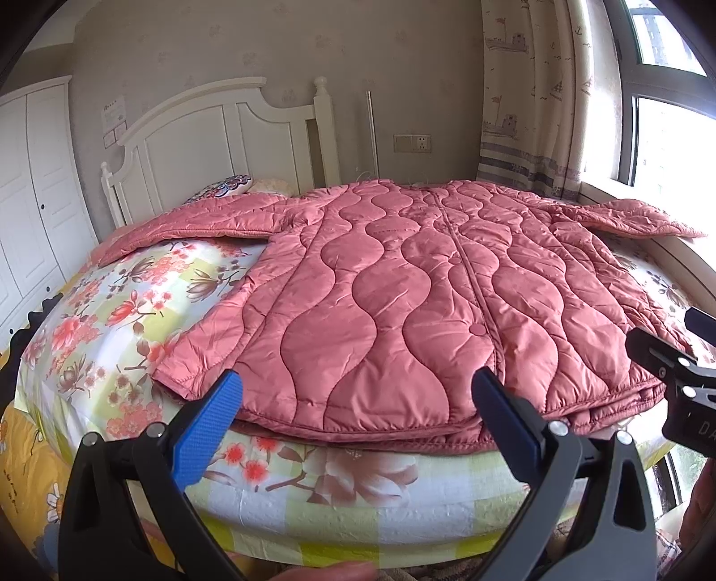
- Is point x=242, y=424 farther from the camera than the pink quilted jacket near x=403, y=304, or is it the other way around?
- The pink quilted jacket near x=403, y=304 is the farther one.
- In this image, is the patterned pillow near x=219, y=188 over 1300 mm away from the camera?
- nope
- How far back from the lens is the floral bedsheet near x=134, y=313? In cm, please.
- Maybe 27 cm.
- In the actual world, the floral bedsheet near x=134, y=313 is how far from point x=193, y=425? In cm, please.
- They're about 31 cm apart.
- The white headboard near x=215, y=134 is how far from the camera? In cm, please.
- Its depth is about 106 cm.
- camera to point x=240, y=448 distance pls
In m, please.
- It's 0.17 m away.
